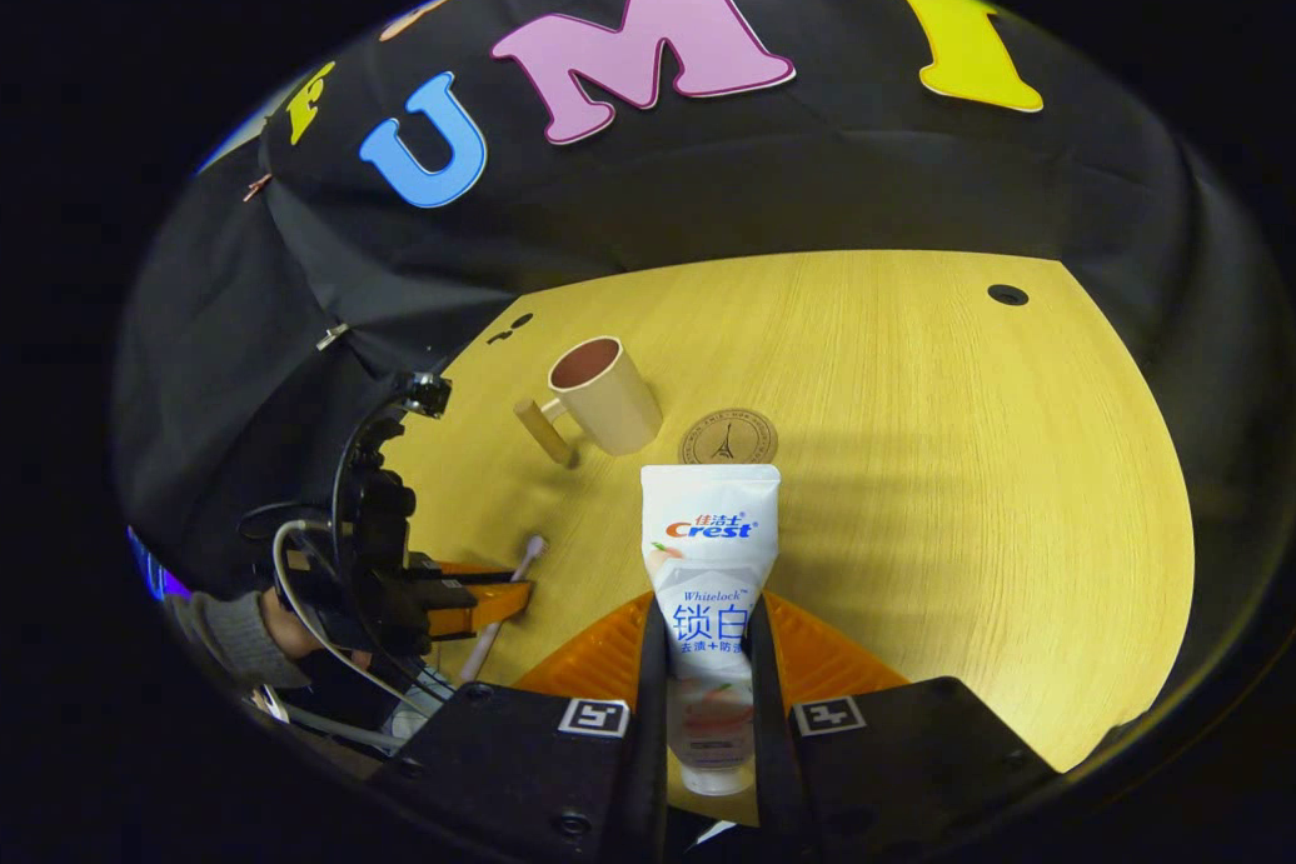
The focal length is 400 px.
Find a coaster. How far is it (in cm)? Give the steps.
Location: (728, 439)
Edges: (683, 436), (776, 436)
Apparent span = 776 - 683 = 93 px
Actual span ~ 8.6 cm
Distance = focal length * actual span / apparent span = 400 * 8.6 / 93 = 37.0 cm
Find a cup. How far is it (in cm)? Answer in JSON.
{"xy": [604, 394], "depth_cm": 33.9}
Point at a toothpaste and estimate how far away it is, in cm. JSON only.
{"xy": [708, 564], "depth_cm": 13.0}
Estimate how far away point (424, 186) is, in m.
0.500
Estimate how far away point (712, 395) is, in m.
0.406
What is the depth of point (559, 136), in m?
0.420
